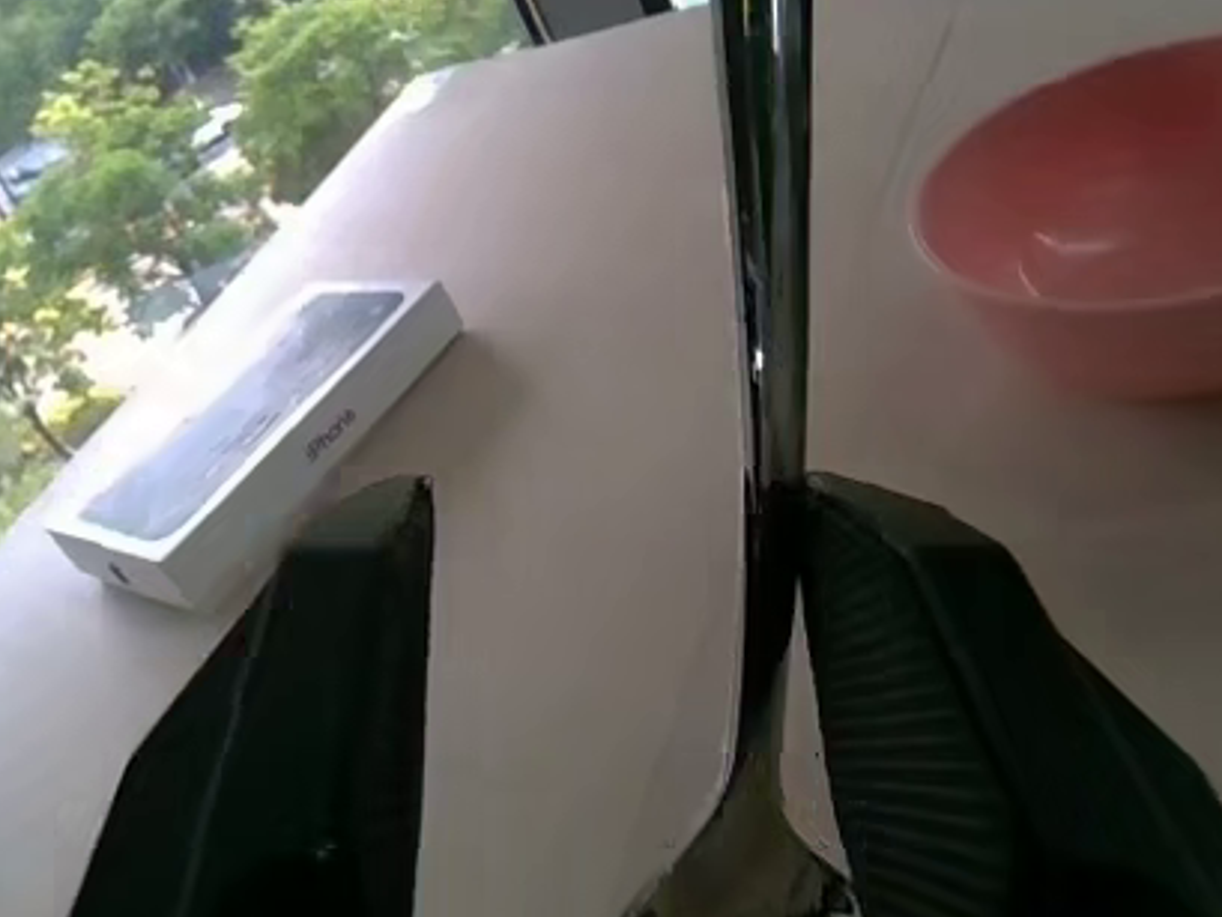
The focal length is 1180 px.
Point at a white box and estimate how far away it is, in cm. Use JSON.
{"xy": [201, 509], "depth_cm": 43.2}
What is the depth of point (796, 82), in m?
0.096
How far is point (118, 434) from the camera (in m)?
0.540
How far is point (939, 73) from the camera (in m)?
0.491
